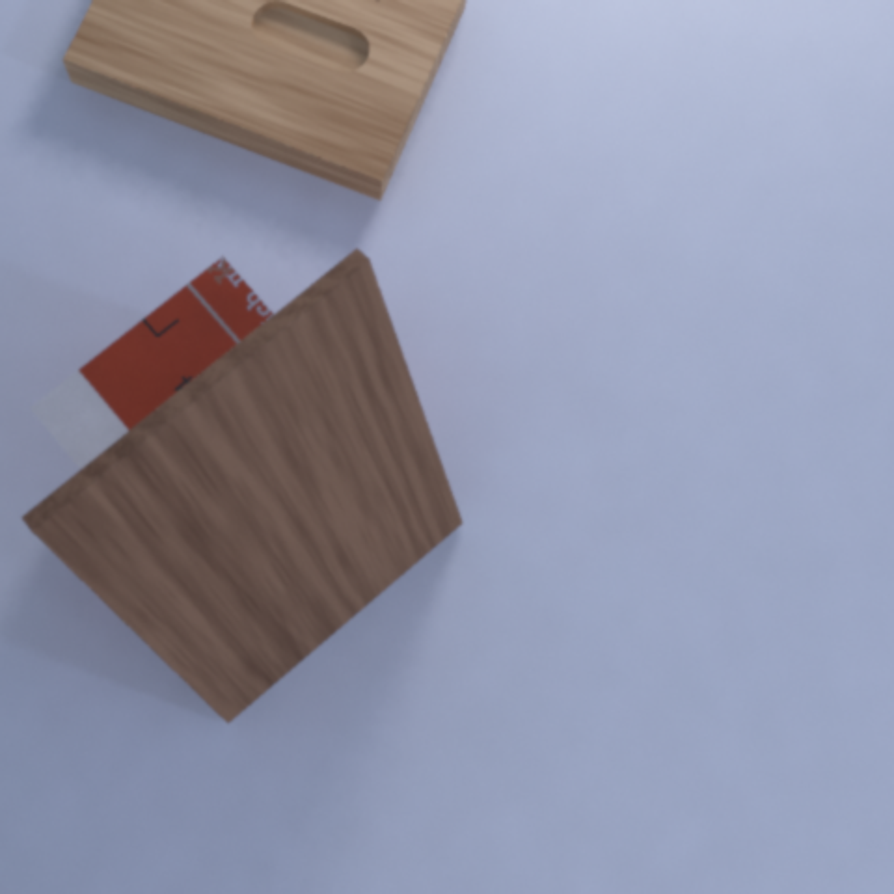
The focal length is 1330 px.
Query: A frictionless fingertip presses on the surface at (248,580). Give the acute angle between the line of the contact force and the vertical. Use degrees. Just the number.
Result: 70
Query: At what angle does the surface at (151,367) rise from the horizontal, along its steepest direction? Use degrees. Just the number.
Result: 0
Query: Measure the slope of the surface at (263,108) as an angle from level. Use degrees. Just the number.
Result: 0
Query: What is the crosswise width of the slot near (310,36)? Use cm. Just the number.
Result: 2.7
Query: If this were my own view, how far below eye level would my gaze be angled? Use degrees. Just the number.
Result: 76
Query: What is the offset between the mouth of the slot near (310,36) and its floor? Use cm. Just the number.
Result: 0.7
